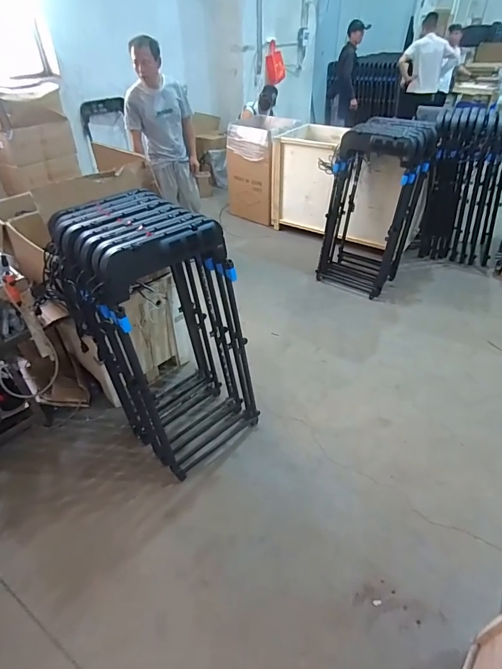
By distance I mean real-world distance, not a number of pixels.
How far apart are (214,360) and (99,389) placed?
0.69m

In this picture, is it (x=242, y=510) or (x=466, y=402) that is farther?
(x=466, y=402)

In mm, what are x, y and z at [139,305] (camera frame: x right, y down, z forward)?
(-558, -143, 1912)

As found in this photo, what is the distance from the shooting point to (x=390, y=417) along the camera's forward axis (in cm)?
200.4

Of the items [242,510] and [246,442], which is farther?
[246,442]

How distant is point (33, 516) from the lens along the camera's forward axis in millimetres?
1681

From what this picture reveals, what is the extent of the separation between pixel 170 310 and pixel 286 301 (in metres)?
0.97

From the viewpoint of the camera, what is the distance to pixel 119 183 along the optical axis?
1674mm

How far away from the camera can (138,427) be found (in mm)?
1889

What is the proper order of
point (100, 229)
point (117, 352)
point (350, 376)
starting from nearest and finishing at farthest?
point (100, 229)
point (117, 352)
point (350, 376)

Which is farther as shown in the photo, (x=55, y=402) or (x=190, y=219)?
(x=55, y=402)

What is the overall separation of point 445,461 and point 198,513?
115.6 cm

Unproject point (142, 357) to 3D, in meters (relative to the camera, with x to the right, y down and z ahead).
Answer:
(-0.599, 0.128, 2.116)

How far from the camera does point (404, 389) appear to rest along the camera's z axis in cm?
217.0

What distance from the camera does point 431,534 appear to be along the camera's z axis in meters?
1.53

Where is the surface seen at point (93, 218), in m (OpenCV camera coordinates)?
(-0.590, -0.436, 1.435)

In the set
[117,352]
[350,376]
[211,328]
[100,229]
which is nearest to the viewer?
[100,229]

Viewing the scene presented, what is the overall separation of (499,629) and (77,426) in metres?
1.88

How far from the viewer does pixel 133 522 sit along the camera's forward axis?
1608mm

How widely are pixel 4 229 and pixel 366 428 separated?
2089mm

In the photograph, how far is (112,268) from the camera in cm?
126.4

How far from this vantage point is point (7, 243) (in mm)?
1938

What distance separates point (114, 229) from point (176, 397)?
103.8 cm
